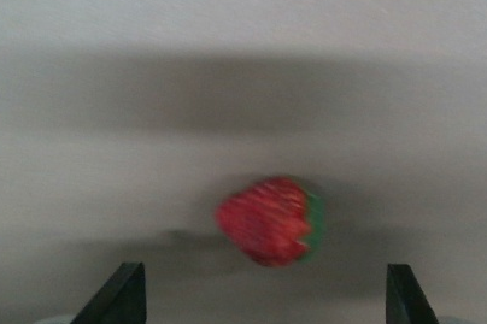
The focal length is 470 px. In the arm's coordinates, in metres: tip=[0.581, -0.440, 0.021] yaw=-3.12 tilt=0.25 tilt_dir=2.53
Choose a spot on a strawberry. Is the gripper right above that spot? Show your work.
Strawberry: at (271, 218)
Spot straight below the gripper: (262, 265)
Gap right in the picture ≈ 0.004 m
Gap up in the picture ≈ 0.018 m
Picture right, in the arm's axes = (cos(yaw), sin(yaw)) = (cos(-3.12), sin(-3.12)) = (-1.000, -0.022)
Picture up, in the arm's axes = (-sin(yaw), cos(yaw)) = (0.022, -1.000)
Move = gap right · picture right + gap up · picture up = 0.004 · (-1.000, -0.022) + 0.018 · (0.022, -1.000) = (-0.004, -0.018) m
Goal = tip + move = (0.581, -0.440) + (-0.004, -0.018) = (0.577, -0.458) m
Length of the move = √((-0.004)² + (-0.018)²) = 0.018 m
Lined up (within 0.02 m)? 0.018 < 0.02, so yes
